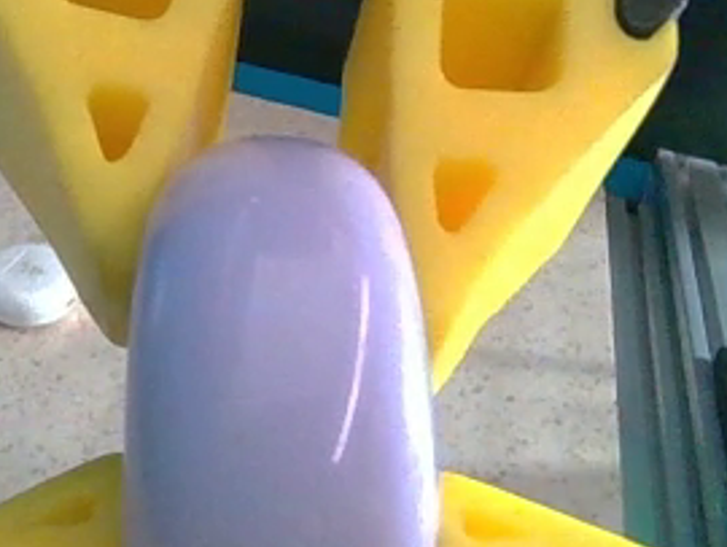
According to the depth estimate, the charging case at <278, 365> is 6.2 centimeters from the camera.
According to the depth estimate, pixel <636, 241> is 68.2 centimeters from the camera.
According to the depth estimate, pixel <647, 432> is 53.4 centimeters from the camera.
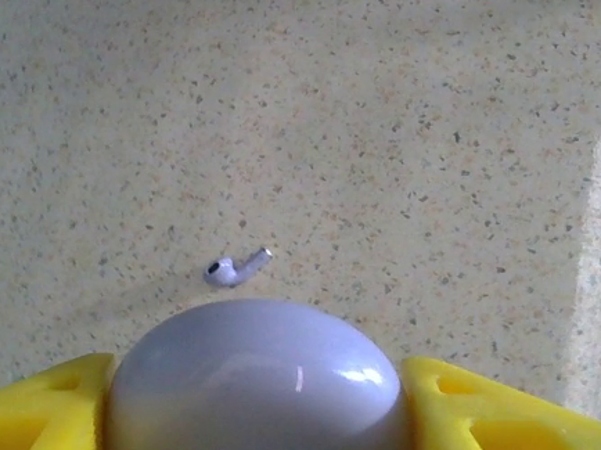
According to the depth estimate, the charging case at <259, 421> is 7.1 centimeters from the camera.
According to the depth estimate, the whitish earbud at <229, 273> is 25.2 centimeters from the camera.
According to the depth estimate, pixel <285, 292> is 25.8 centimeters from the camera.
